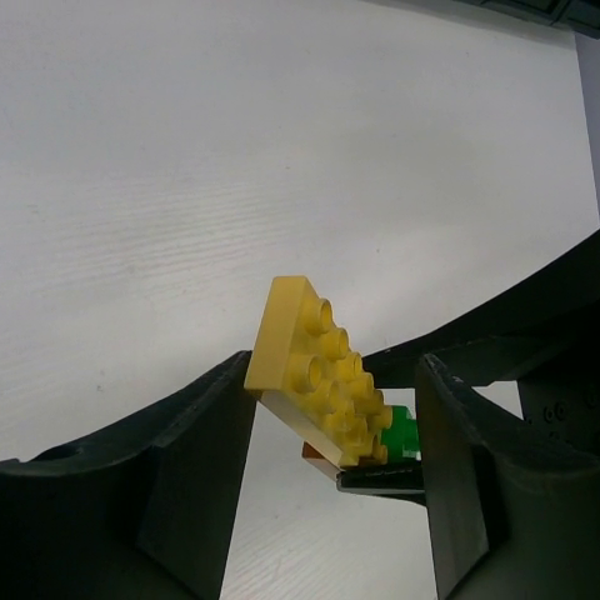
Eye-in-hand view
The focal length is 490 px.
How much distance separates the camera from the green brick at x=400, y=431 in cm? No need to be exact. around 19 cm
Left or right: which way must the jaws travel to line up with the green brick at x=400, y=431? right
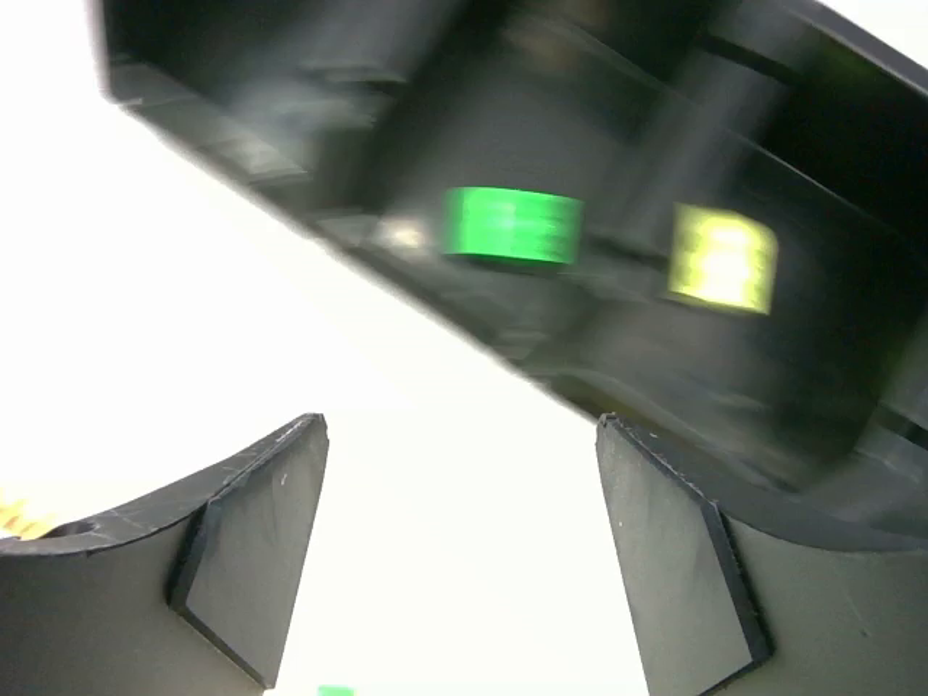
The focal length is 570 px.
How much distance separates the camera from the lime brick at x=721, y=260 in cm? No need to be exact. around 27 cm
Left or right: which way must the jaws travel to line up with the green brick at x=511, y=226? right
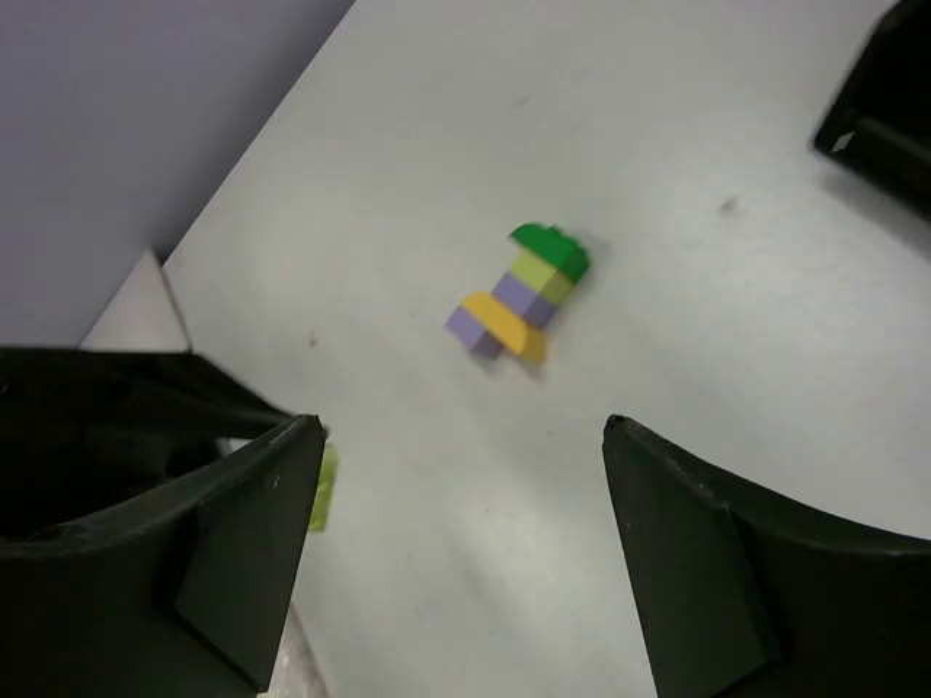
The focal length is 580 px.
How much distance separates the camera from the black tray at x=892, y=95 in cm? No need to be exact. around 28 cm
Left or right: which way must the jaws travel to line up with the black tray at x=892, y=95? right
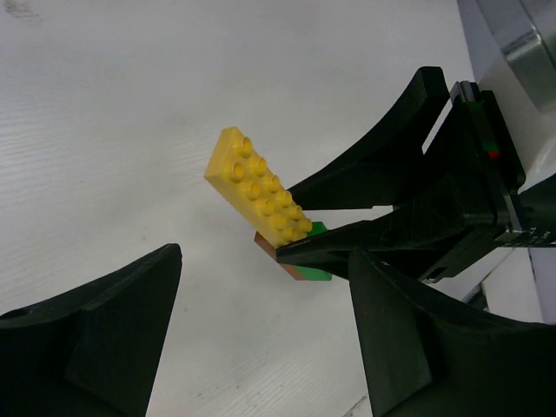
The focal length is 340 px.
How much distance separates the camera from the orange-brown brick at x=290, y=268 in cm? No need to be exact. around 22 cm
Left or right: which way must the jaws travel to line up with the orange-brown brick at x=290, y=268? right
